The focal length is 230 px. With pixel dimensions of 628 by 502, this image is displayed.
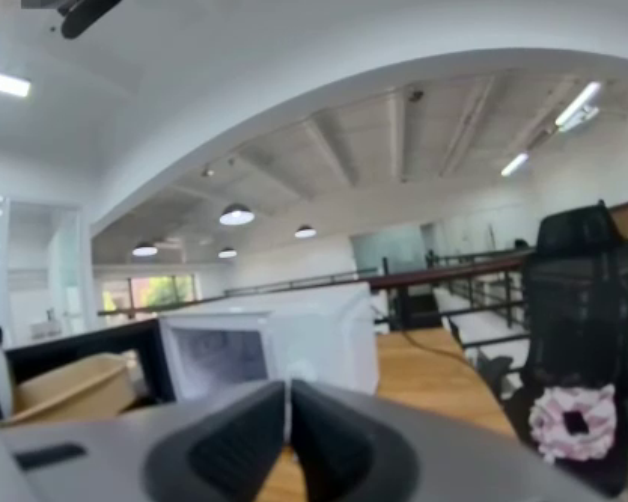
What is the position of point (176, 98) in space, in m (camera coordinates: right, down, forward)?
(-1.227, -1.456, 1.695)

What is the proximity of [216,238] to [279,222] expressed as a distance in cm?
168.0

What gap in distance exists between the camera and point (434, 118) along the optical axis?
334.4 cm

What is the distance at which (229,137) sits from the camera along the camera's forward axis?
59.57 inches

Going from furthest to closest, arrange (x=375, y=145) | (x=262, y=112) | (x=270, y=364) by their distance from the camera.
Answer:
(x=375, y=145)
(x=262, y=112)
(x=270, y=364)

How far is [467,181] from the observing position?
15.037 feet

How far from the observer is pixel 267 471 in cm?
7.3

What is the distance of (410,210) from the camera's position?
195.40 inches

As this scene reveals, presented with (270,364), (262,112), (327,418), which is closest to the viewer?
(327,418)

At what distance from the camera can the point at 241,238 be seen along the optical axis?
5545mm

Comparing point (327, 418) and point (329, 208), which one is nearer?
point (327, 418)

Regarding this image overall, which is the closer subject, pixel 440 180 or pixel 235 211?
pixel 235 211

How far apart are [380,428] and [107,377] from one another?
0.26 m

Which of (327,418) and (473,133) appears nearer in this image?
(327,418)

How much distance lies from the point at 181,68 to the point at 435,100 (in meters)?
3.37

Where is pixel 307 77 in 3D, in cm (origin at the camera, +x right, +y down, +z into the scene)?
(-1.4, -109.2, 126.2)

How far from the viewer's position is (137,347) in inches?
14.51

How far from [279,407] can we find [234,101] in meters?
1.86

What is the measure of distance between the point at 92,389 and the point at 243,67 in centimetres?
204.9

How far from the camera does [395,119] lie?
3.41m

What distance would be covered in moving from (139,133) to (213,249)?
3.81 m

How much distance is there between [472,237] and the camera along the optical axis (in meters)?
4.49

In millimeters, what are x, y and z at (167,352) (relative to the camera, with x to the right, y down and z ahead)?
(-331, 229, 424)
